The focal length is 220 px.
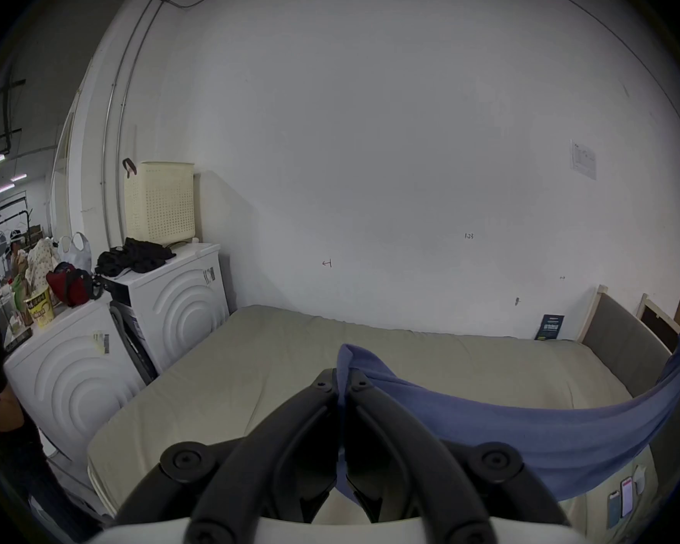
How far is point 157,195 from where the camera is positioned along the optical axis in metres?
0.819

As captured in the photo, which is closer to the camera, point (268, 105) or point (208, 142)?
point (268, 105)

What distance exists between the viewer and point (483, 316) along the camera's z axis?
92.8 cm

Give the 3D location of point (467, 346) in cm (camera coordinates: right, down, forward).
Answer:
(57.8, 33.5, 84.4)

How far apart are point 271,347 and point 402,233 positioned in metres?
0.735

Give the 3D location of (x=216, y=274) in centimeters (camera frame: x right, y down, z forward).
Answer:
(-67.7, 1.4, 107.7)

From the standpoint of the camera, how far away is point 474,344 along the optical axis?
851 millimetres

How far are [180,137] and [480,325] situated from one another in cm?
218.2

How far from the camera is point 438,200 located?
841mm

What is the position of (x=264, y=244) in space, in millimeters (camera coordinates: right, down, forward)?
(-409, -147, 1130)

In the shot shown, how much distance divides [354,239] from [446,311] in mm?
564

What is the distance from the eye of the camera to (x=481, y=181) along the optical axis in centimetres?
76.0

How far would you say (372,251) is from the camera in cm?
98.9

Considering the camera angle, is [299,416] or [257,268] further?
[257,268]

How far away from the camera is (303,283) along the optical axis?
44.69 inches

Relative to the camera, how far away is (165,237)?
0.912m

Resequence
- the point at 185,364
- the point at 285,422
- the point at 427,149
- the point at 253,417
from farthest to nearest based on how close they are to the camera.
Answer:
the point at 427,149 → the point at 185,364 → the point at 253,417 → the point at 285,422

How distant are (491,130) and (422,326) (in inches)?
38.90

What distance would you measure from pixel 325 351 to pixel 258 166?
95.1 cm

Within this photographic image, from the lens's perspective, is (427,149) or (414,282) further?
(414,282)

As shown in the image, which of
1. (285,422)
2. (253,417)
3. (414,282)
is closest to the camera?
(285,422)

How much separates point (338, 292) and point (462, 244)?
0.636m

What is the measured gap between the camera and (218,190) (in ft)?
3.628
